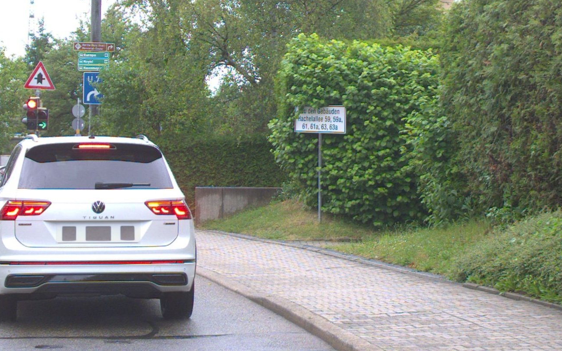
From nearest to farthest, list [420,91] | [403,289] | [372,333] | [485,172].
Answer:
[372,333]
[403,289]
[485,172]
[420,91]

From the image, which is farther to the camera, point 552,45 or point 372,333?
point 552,45

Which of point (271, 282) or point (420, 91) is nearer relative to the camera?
point (271, 282)

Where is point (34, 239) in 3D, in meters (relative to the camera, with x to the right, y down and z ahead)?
(-2.01, 0.52, 12.17)

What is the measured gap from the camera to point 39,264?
12.1 metres

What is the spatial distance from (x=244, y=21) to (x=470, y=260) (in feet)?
51.9

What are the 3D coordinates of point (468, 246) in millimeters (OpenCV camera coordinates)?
(2302, 867, 18421)

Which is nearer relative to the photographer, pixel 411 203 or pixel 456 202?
pixel 456 202

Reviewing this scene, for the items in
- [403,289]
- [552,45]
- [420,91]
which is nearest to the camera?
[403,289]

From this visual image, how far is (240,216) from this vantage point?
27.7 m

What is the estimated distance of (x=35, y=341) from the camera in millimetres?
12057

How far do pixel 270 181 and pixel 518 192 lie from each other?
14.9 m

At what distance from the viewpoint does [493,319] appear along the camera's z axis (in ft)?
41.4

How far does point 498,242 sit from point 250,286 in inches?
128

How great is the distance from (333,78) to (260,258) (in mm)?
4520

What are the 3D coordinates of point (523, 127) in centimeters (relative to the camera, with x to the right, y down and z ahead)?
(295, -59, 1822)

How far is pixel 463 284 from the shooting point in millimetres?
15838

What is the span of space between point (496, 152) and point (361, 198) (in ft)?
18.4

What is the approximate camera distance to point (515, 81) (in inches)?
702

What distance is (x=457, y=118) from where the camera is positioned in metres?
20.4

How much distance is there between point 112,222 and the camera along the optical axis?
12.2 meters

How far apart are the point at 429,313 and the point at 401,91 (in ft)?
35.9

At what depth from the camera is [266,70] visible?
111 ft
